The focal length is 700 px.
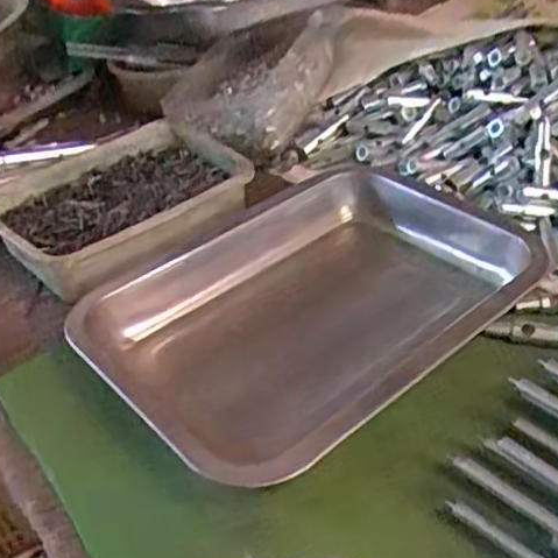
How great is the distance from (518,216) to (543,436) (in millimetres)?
180

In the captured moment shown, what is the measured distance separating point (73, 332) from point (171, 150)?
0.222 metres

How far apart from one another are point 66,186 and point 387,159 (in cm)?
25.0

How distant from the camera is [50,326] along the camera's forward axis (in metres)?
0.453

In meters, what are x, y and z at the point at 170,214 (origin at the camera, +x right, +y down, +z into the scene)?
(-0.073, -0.043, 0.480)

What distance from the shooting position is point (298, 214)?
0.508 metres

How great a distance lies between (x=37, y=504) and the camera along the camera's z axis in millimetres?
354

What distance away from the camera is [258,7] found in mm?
604

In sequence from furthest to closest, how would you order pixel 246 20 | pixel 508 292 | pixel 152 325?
pixel 246 20 > pixel 152 325 > pixel 508 292

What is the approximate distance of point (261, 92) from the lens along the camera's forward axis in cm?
60.3

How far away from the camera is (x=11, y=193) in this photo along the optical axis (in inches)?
20.38

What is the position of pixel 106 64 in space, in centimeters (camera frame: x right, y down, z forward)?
(-16.3, -20.2, 67.9)

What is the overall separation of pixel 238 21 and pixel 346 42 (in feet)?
0.357

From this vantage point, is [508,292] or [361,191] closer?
[508,292]

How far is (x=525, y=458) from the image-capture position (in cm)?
32.4

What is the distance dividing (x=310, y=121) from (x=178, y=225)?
0.583 feet

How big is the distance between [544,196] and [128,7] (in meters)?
0.385

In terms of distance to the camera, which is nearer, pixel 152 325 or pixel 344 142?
pixel 152 325

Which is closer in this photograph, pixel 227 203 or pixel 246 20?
pixel 227 203

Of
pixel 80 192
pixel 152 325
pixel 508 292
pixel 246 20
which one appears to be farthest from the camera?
pixel 246 20

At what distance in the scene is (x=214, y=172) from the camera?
0.540 meters

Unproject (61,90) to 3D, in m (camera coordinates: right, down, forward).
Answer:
(-0.209, -0.181, 0.690)

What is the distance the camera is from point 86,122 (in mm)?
704
